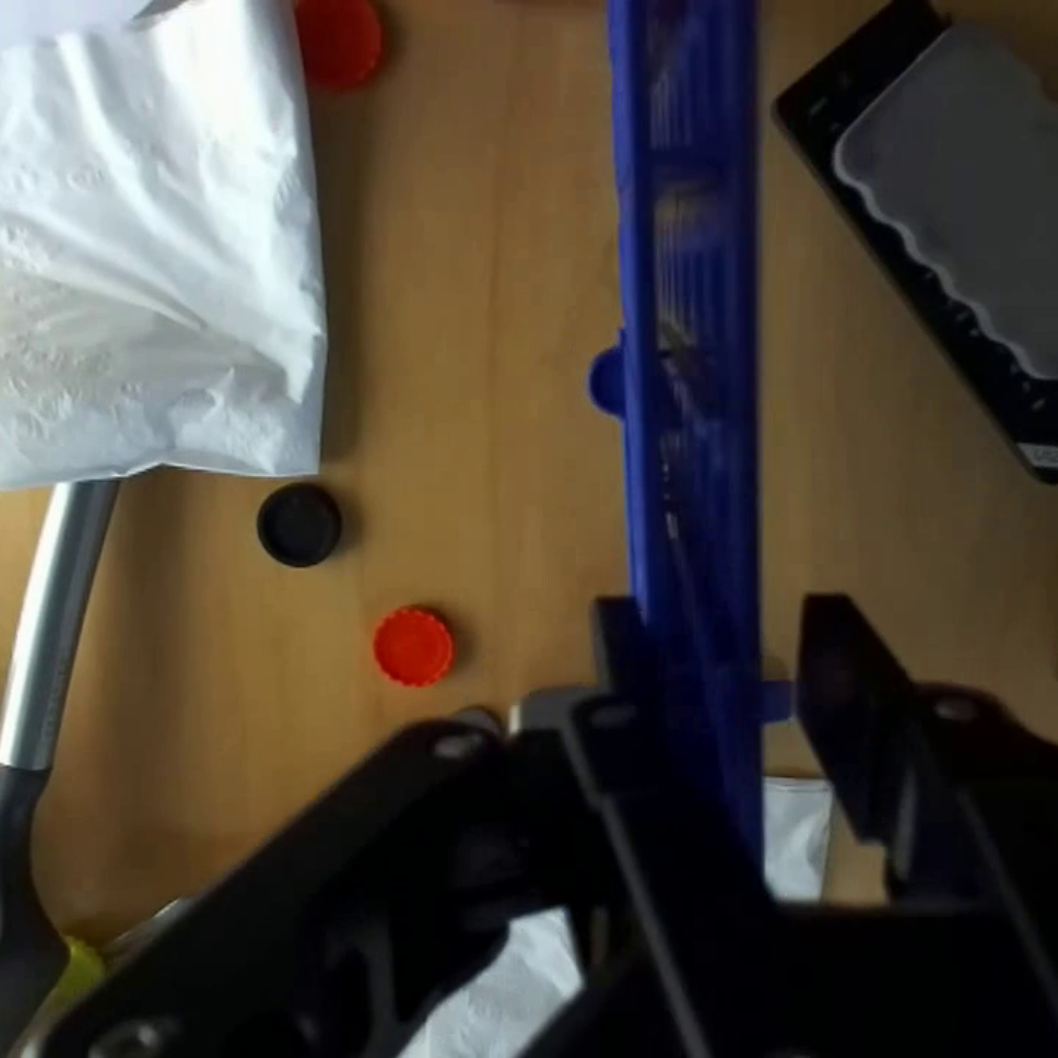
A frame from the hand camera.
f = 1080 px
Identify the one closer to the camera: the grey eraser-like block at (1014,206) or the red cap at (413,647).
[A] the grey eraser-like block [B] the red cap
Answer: [A] the grey eraser-like block
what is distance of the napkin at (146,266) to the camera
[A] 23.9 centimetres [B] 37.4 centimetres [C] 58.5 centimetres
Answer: [B] 37.4 centimetres
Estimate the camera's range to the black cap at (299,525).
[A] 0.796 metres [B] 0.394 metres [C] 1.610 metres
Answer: [B] 0.394 metres
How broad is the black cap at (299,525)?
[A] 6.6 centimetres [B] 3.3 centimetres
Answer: [B] 3.3 centimetres
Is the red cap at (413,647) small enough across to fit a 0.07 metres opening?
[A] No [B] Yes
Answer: [B] Yes
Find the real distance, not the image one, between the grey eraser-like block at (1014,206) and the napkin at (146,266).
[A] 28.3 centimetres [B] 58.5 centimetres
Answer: [A] 28.3 centimetres
